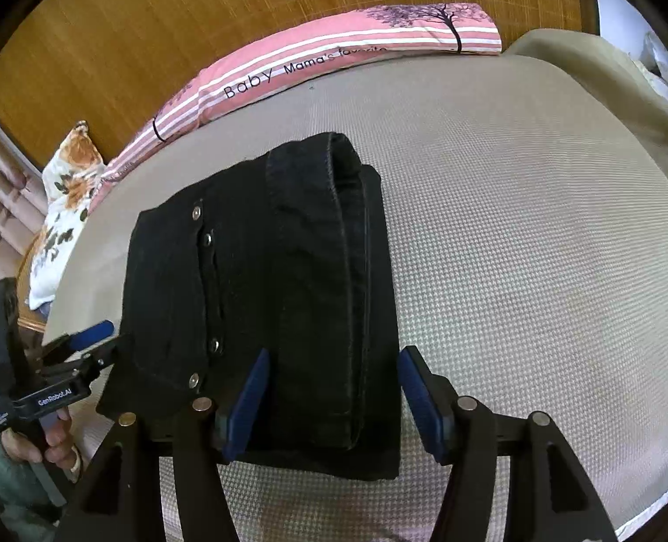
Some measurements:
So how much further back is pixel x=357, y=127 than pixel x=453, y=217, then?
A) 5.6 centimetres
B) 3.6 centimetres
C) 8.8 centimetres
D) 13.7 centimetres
C) 8.8 centimetres
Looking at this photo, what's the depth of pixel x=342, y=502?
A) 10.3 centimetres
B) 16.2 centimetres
A) 10.3 centimetres
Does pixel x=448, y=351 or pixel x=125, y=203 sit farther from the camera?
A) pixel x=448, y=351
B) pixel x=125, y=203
B) pixel x=125, y=203
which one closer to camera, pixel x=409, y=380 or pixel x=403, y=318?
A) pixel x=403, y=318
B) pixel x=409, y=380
B) pixel x=409, y=380
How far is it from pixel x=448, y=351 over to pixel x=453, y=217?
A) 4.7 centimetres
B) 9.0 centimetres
B) 9.0 centimetres
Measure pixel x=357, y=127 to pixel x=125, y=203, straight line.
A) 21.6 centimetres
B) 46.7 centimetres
B) 46.7 centimetres
